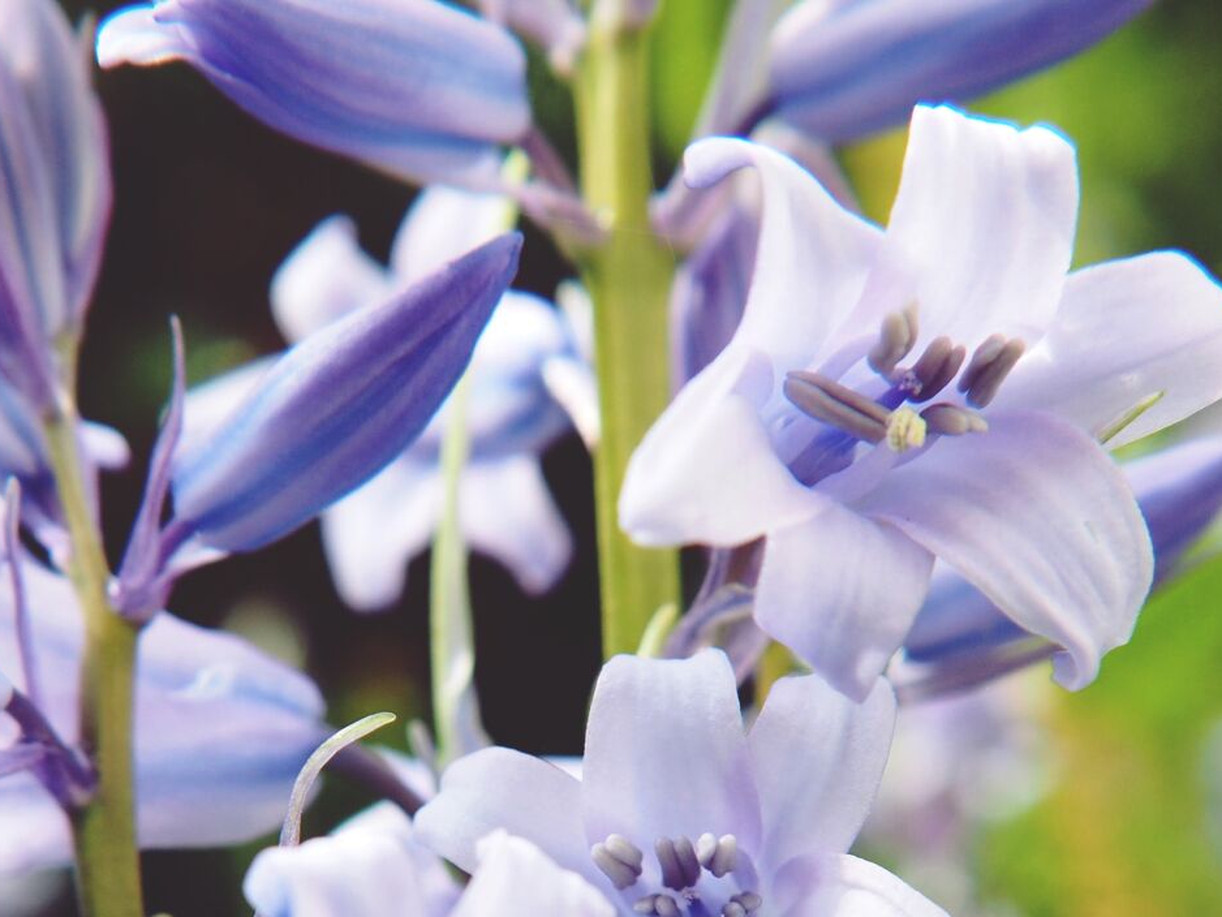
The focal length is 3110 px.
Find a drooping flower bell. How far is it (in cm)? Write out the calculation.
Position in the image: (933, 403)
Endpoints: (645, 541), (1195, 266)
Size in the image = √((1195 − 645)² + (541 − 266)²) = 615 px
Physical size ≈ 2.5 cm
Distance from the camera = focal length × physical size / size in the image = 3110 × 2.5 / 615 = 12.6 cm
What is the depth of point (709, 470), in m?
0.117
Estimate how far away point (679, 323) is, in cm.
14.6
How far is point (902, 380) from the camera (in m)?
0.130
